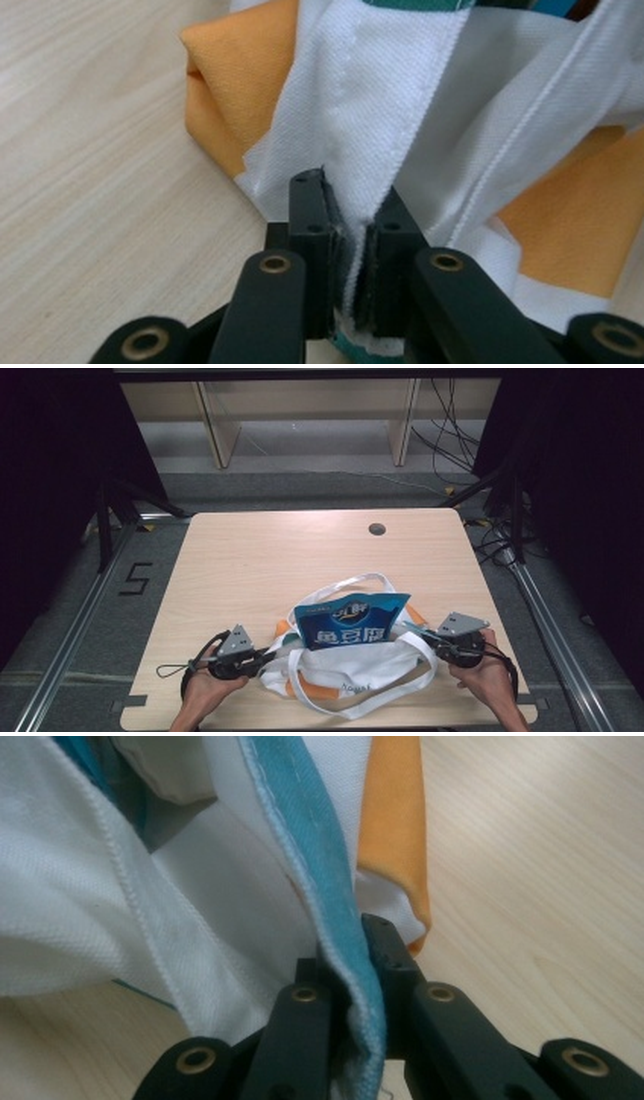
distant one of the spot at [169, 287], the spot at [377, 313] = spot at [169, 287]
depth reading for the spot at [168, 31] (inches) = 7.8
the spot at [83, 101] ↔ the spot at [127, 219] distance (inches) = 2.6
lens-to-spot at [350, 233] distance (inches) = 3.6
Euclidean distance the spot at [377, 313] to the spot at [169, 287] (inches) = 3.1
